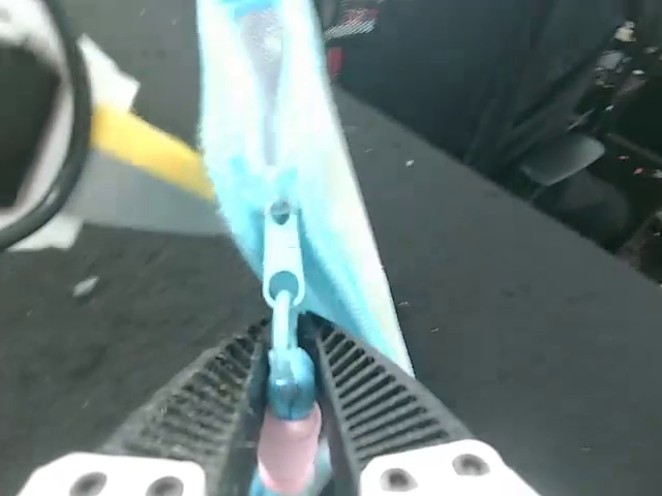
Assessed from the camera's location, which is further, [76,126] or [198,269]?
[198,269]

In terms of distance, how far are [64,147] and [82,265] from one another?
8.35 inches

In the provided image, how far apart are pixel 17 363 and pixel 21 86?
199mm

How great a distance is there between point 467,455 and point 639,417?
0.926ft

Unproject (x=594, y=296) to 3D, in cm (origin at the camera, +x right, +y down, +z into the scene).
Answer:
(20.4, 3.9, 35.7)

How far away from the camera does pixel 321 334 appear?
0.120 m

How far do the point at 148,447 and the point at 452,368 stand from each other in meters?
0.235

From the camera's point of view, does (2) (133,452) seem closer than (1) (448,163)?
Yes

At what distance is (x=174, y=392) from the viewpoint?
9.3 cm

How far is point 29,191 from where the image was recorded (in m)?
0.088

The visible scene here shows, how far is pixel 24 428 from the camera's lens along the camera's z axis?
213mm

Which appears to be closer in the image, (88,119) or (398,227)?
(88,119)

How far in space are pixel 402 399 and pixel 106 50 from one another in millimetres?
472

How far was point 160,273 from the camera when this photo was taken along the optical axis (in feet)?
0.933

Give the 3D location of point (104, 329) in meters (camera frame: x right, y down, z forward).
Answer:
(-0.117, 0.045, 0.252)

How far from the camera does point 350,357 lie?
0.110 m

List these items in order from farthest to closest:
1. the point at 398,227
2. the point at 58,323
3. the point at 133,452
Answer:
the point at 398,227, the point at 58,323, the point at 133,452

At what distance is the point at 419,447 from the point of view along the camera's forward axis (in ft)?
0.266

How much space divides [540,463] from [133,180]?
0.260 meters

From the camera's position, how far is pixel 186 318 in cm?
26.8

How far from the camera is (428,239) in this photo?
0.360 m

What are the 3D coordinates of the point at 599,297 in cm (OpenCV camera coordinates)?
(20.8, 4.0, 35.7)

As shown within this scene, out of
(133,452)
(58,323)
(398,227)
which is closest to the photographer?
(133,452)
